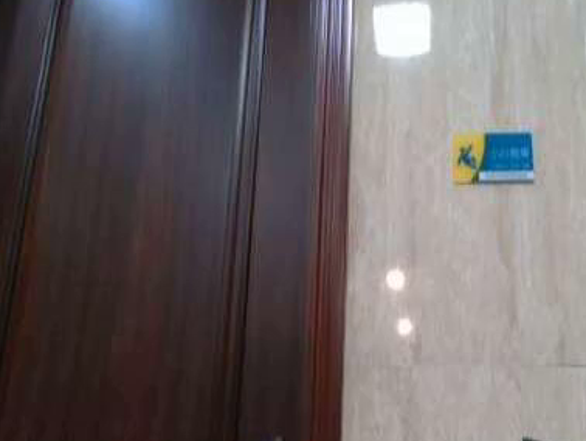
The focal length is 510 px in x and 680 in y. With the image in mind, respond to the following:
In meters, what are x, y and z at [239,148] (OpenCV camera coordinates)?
(-0.087, -0.092, 0.910)

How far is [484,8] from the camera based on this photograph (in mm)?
767

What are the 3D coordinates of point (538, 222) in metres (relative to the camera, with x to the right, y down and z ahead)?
(0.339, 0.000, 0.652)

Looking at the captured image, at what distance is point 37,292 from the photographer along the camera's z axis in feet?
3.019

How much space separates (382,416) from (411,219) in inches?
8.33

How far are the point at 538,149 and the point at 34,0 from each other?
97.2 cm

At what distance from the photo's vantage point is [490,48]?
29.37 inches

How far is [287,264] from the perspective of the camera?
827mm

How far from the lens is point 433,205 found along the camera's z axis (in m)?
0.699

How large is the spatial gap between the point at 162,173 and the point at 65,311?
233 millimetres

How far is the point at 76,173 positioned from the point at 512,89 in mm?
751

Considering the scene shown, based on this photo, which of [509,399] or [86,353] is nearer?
[509,399]

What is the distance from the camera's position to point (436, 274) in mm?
669

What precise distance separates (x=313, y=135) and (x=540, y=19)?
0.372m

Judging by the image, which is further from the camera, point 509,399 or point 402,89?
point 402,89

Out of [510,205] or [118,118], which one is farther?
[118,118]

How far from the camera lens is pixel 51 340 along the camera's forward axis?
0.888m

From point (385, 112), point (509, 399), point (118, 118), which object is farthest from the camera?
point (118, 118)

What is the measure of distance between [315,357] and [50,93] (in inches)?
26.49

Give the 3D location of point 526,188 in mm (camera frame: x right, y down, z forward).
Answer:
(329, -36, 671)

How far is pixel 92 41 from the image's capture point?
3.435 feet

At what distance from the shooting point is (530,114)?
2.301ft

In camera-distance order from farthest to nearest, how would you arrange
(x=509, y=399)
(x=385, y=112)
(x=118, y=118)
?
(x=118, y=118) > (x=385, y=112) > (x=509, y=399)
